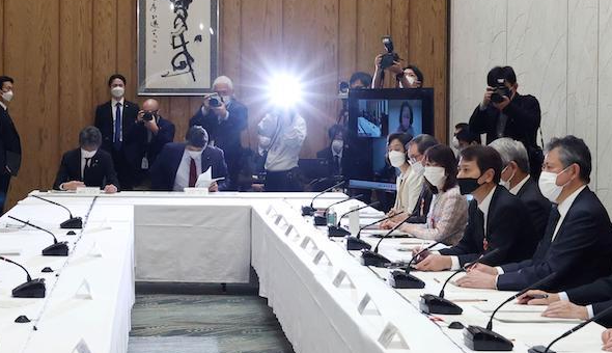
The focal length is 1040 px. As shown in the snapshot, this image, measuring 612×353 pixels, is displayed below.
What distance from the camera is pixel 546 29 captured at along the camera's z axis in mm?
7221

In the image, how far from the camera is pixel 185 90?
919 cm

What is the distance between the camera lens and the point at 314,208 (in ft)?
19.8

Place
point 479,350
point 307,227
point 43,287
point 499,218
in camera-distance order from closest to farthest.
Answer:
point 479,350
point 43,287
point 499,218
point 307,227

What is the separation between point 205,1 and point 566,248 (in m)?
5.95

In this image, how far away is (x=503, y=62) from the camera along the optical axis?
8.13m

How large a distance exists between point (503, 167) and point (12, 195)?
5880 mm

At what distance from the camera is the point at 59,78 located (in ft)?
30.1

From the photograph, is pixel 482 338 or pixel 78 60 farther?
pixel 78 60

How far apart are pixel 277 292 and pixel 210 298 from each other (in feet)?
4.76

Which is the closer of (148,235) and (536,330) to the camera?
(536,330)

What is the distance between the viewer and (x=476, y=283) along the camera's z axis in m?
3.59

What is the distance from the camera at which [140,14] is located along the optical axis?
29.6ft

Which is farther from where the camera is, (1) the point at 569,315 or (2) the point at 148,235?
(2) the point at 148,235

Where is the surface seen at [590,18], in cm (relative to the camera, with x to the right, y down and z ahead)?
(175, -98, 656)

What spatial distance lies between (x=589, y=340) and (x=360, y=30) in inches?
273

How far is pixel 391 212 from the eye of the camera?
566cm

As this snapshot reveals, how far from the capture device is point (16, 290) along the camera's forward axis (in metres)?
3.22

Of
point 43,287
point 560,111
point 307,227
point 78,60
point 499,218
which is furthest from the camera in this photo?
point 78,60

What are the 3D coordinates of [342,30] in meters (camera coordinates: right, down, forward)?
(0.33, -1.32, 9.45)

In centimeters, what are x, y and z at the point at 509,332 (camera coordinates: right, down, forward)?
(55, 42, 285)

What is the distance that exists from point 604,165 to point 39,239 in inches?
136

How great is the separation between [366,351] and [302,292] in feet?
4.28
